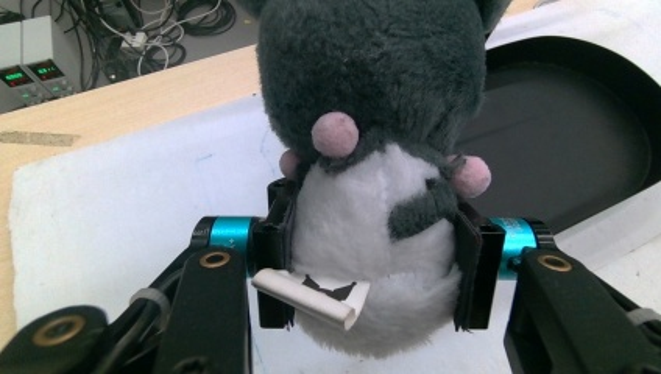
Question: Does the spot at (x=493, y=173) appear closer to the camera than the spot at (x=477, y=276) in this picture?
(A) Yes
(B) No
Answer: (B)

Question: Does the black oval tray at (x=579, y=148) appear closer to the camera than the spot at (x=465, y=17) in this picture?
(A) No
(B) Yes
Answer: (A)

Question: Does the spot at (x=183, y=159) appear closer to the camera than the spot at (x=111, y=63) in this picture?
(A) Yes
(B) No
Answer: (A)

